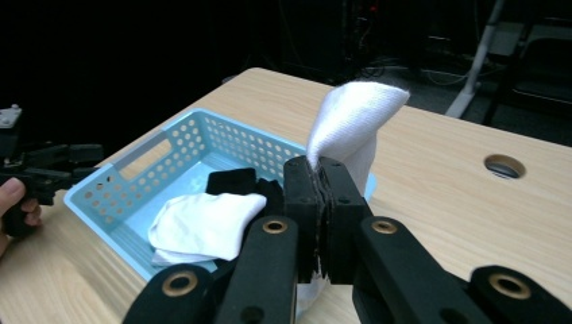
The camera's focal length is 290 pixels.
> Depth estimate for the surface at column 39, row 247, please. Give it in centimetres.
38.7 cm.
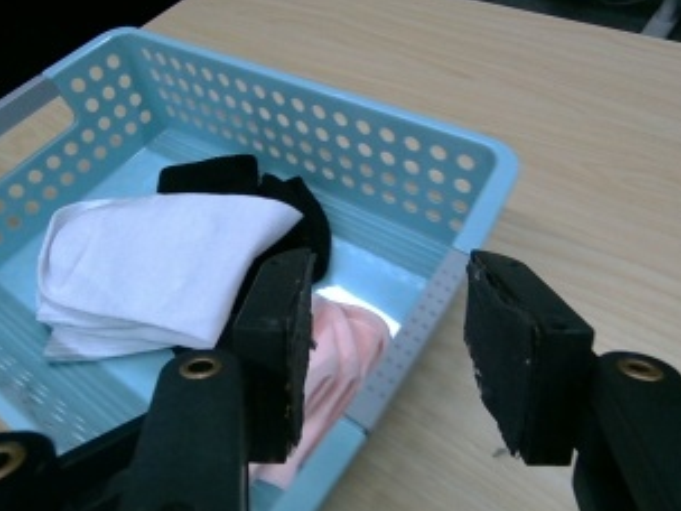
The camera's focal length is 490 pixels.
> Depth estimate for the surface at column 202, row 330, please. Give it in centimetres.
24.2 cm.
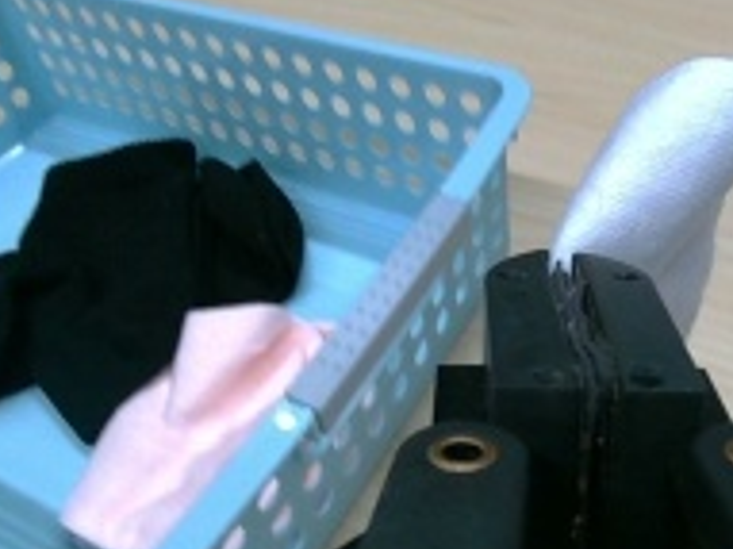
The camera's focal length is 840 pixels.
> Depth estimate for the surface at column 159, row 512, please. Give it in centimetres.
27.4 cm.
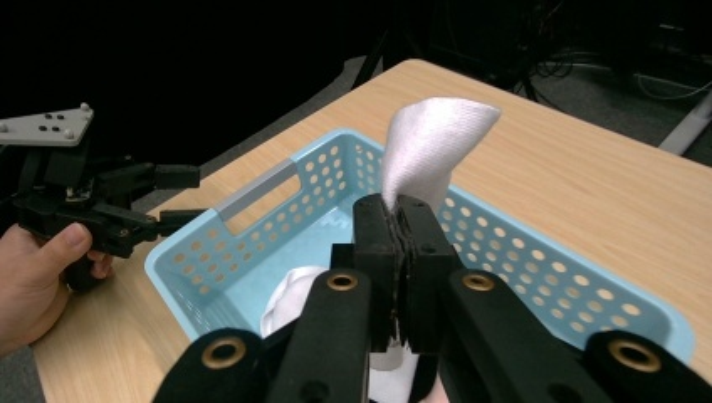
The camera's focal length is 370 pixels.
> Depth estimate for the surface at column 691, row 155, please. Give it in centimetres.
126.1 cm.
